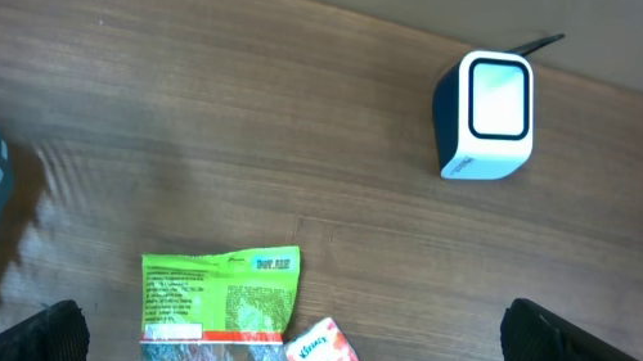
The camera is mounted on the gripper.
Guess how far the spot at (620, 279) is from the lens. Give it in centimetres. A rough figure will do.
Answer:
50 cm.
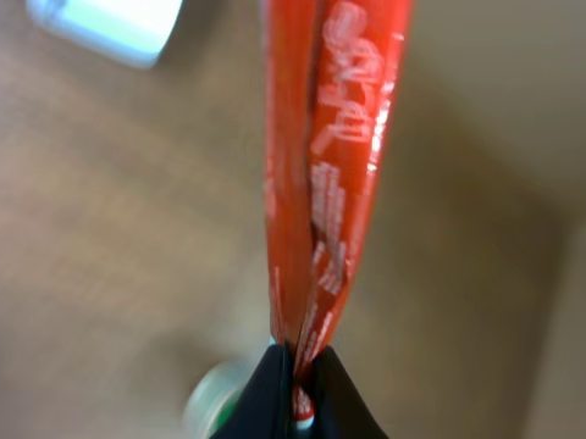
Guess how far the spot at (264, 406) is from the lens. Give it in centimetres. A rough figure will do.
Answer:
6 cm.
